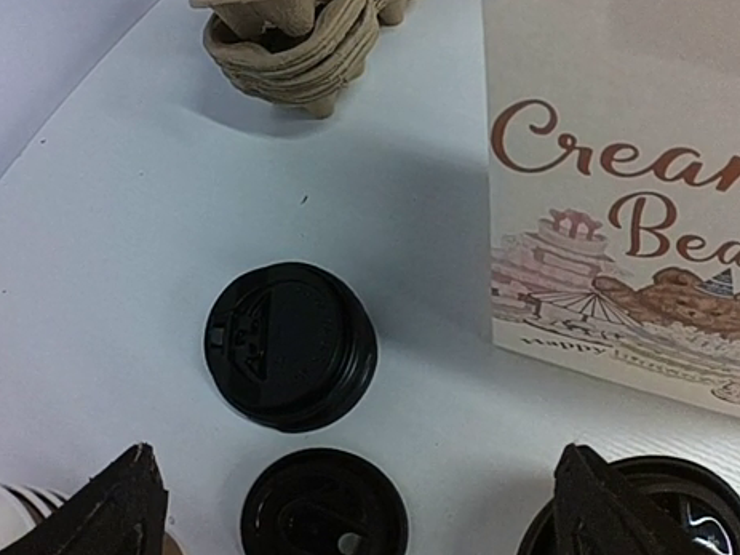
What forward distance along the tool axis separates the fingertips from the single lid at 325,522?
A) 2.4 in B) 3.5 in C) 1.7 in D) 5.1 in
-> B
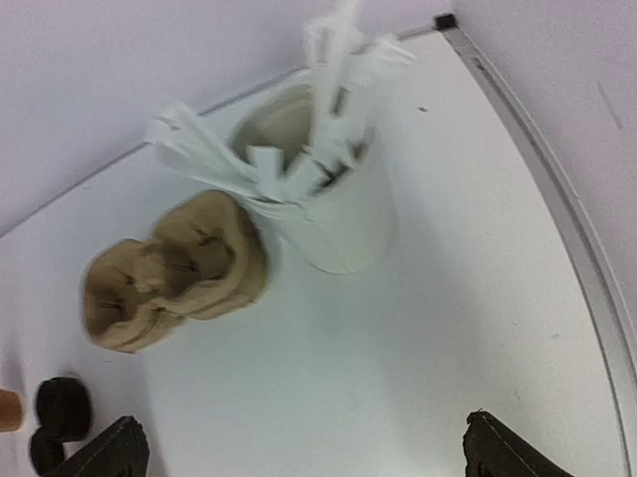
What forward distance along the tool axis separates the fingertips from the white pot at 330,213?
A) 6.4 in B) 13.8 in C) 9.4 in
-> A
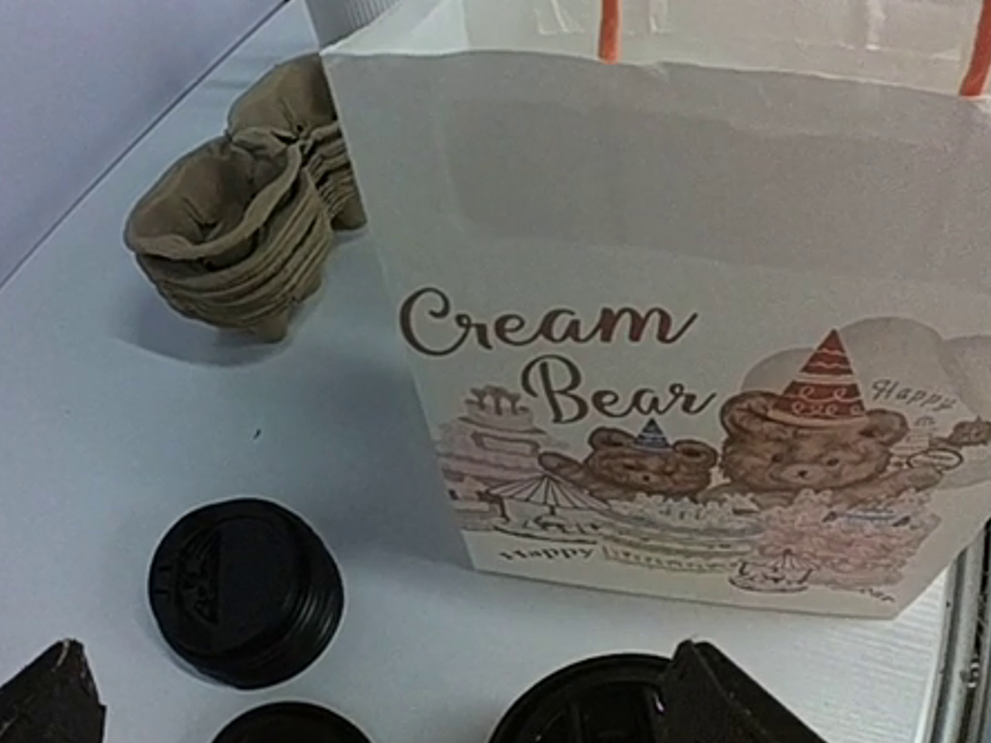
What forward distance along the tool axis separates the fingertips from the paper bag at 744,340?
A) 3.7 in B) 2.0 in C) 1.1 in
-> A
